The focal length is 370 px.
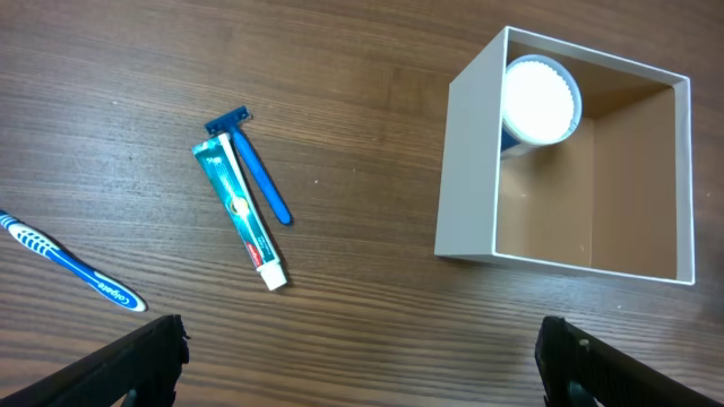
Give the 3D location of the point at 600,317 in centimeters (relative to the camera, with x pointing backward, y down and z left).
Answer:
(-38.8, 12.0, -25.4)

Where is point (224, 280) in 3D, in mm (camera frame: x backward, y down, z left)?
(-316, 66, 119)

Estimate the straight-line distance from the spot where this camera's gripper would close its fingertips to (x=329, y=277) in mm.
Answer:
244

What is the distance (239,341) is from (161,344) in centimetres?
25.0

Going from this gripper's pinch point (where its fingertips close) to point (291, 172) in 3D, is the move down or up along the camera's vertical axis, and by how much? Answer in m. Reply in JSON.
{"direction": "up", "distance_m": 0.064}

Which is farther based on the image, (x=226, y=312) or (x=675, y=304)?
(x=675, y=304)

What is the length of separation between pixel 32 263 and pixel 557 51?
1.525 feet

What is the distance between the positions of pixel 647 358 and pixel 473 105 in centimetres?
33.7

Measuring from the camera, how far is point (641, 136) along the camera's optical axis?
35.8 centimetres

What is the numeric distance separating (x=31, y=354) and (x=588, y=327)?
505 millimetres

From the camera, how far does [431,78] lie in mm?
387

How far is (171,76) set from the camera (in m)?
0.33

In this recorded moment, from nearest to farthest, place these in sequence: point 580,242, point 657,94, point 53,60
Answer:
point 53,60 → point 657,94 → point 580,242

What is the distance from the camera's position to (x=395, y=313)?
343mm

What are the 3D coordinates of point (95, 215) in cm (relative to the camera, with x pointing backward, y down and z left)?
(-30.3, 0.9, 22.2)

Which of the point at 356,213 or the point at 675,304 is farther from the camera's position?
the point at 675,304

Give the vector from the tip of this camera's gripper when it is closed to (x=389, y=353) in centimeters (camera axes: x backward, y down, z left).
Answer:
(-24.2, 10.3, -2.7)

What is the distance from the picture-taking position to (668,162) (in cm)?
33.0

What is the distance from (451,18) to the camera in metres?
0.40

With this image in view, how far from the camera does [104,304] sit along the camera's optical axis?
0.29 m

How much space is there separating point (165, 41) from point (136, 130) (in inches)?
3.50

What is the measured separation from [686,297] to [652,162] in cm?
18.9

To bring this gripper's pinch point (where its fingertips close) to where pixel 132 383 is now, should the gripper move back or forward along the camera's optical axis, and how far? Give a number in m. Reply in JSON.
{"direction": "back", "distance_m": 0.020}

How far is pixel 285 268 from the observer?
1.079 ft

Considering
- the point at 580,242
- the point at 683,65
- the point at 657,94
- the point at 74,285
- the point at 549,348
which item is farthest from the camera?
the point at 683,65

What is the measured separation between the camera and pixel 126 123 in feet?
1.04
